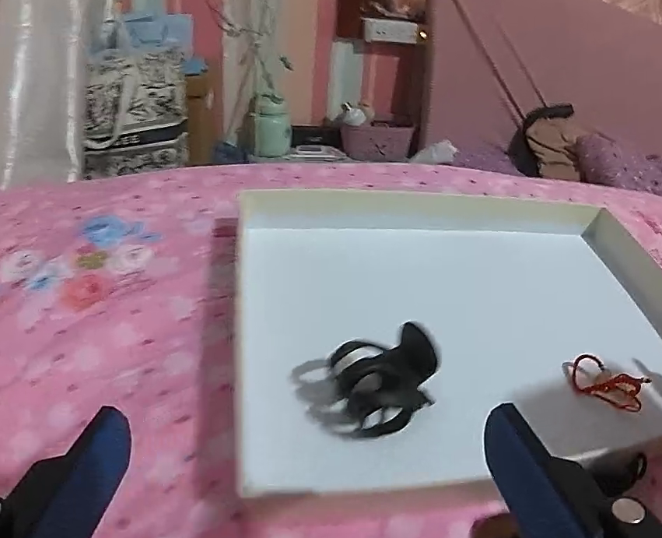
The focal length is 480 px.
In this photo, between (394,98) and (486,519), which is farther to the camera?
(394,98)

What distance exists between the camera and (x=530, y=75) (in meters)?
1.195

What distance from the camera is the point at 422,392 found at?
0.232 meters

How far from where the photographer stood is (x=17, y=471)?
0.177m

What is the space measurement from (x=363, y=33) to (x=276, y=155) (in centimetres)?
40.4

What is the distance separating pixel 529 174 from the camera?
1.200 m

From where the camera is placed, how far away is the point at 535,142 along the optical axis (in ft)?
3.947

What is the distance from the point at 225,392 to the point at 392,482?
9.7 centimetres

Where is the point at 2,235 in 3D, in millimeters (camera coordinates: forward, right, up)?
(318, -260, 29)

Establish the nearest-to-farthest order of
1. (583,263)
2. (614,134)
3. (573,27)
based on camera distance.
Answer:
(583,263)
(573,27)
(614,134)

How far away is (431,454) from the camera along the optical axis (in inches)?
8.59

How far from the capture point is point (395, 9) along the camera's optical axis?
1.153m

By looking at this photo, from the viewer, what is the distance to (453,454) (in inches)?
8.61

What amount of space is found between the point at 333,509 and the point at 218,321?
0.463 ft

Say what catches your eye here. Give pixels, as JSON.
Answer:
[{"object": "red cord bracelet", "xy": [609, 387]}]

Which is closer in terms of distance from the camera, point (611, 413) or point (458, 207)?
point (611, 413)

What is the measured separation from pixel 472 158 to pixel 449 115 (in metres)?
0.130

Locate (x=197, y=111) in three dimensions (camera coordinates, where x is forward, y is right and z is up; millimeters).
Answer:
(981, -287, 344)
